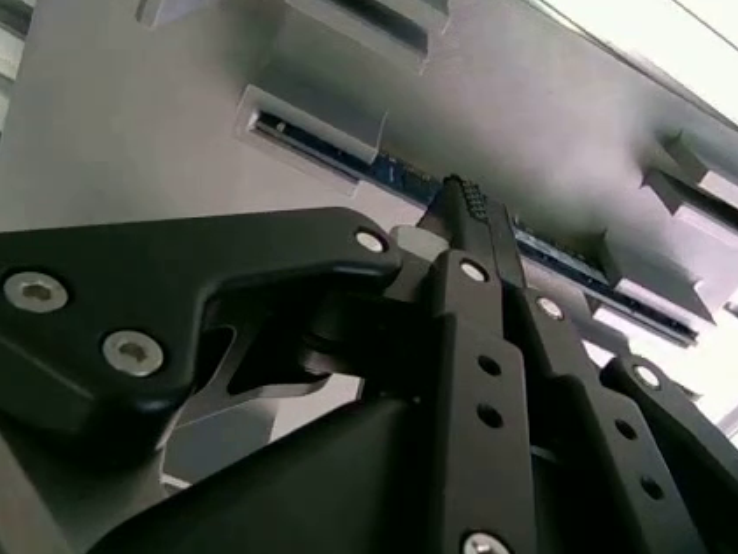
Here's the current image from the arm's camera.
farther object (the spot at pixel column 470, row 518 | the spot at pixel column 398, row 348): the spot at pixel column 398, row 348
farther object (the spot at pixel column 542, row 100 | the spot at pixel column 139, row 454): the spot at pixel column 542, row 100
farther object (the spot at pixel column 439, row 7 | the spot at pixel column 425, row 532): the spot at pixel column 439, row 7
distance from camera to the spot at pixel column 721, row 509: 9.9 centimetres
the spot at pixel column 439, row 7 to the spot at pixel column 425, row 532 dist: 12.2 centimetres
